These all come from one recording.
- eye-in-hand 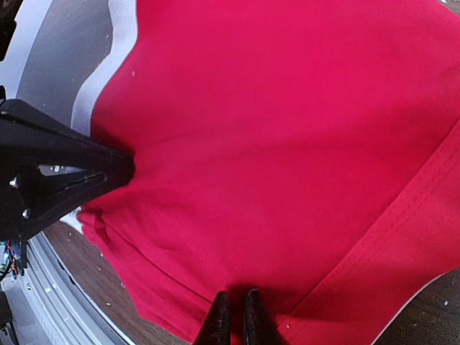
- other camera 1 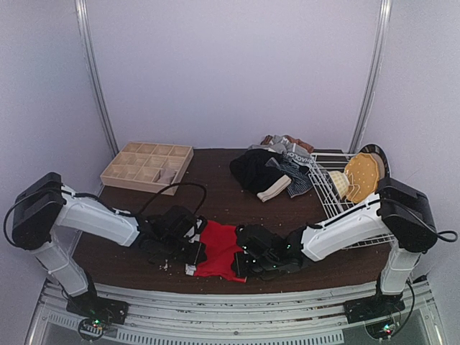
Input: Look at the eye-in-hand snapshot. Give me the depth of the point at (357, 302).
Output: The depth at the point at (357, 302) is 6.8 centimetres.
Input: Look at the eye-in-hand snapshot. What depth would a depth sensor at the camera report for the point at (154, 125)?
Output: The distance from the camera to the point at (154, 125) is 11.5 centimetres.
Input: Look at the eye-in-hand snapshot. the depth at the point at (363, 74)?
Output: The point at (363, 74) lies at roughly 7.0 centimetres from the camera.
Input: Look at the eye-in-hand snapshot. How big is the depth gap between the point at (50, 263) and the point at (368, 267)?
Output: How much farther the point at (50, 263) is than the point at (368, 267) from the camera: 14.2 centimetres.
